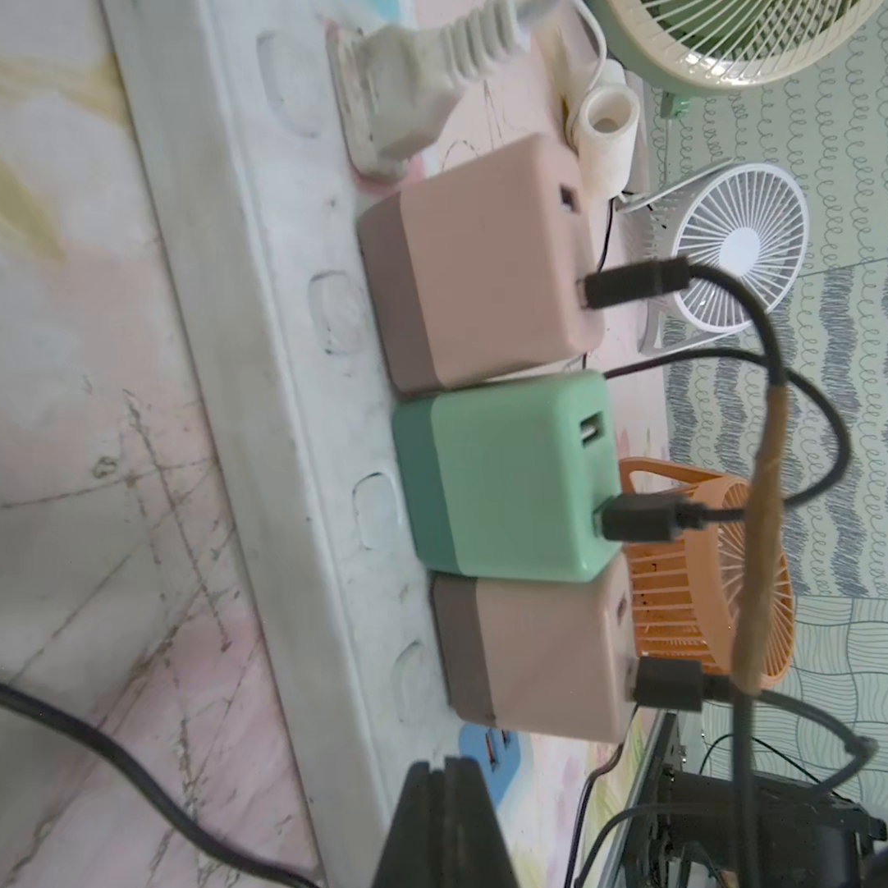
Looking at the green adapter, how wide is it? Measure in cm. Roughly is fine. 5 centimeters
Which is the far one, the orange fan or the white plug? the orange fan
Checking: how far is the green adapter from my camera right now? Measure in cm. Roughly is fine. 12 centimeters
